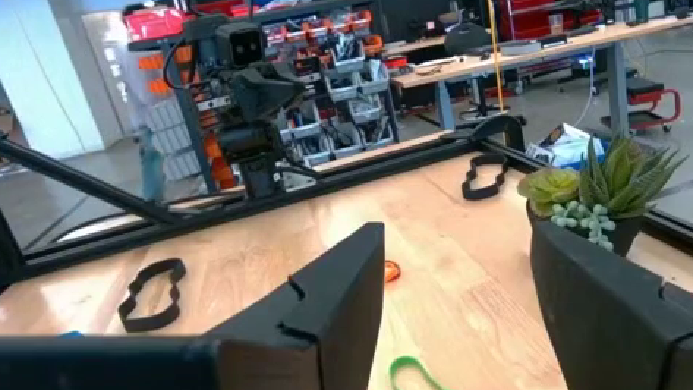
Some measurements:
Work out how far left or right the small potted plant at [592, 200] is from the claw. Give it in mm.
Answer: 136mm right
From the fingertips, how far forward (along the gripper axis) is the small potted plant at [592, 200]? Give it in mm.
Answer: around 253mm
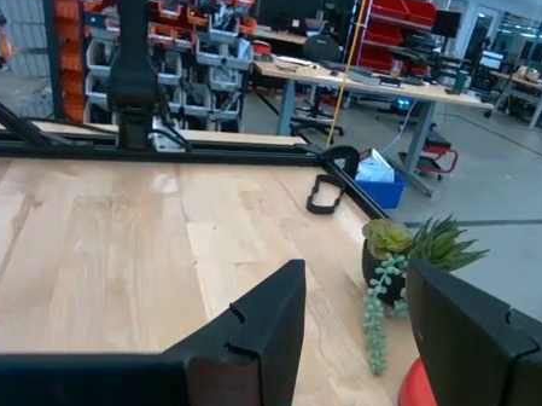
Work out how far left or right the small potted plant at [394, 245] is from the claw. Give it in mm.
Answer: 76mm right
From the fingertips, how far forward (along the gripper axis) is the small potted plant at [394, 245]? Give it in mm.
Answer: around 306mm
